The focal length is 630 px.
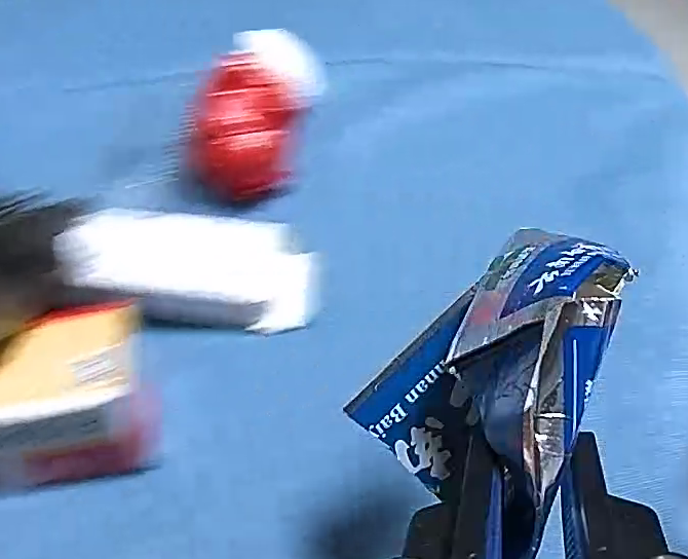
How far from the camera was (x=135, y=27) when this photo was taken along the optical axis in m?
0.453

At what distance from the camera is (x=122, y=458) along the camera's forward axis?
9.12 inches

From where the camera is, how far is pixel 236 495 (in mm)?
233

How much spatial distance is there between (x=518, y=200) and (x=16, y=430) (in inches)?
10.37

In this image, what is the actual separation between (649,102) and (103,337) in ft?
1.210

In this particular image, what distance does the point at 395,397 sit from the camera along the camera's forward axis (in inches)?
5.45

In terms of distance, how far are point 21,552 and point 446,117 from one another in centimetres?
32.2

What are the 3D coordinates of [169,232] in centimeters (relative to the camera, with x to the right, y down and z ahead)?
(-7.9, -2.0, 27.5)

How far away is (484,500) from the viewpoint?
0.302 ft

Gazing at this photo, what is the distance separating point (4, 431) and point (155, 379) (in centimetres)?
7.7

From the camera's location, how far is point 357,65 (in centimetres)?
40.6

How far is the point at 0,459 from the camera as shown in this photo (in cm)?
21.3

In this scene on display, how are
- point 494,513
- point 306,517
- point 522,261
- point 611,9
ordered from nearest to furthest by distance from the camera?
point 494,513, point 522,261, point 306,517, point 611,9

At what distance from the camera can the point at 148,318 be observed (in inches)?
10.96

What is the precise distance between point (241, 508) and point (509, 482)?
153 millimetres

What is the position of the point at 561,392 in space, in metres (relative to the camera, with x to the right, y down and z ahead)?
(0.037, 0.020, 0.103)

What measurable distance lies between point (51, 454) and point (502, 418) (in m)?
0.187

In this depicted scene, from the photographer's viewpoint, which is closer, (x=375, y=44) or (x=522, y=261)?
(x=522, y=261)

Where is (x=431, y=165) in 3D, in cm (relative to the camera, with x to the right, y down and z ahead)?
(4.7, -6.2, 34.3)

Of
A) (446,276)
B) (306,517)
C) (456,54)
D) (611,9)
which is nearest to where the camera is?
(306,517)

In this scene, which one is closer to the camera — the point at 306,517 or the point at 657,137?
the point at 306,517

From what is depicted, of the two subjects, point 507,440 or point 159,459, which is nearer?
point 507,440

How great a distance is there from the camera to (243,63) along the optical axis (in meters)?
0.329
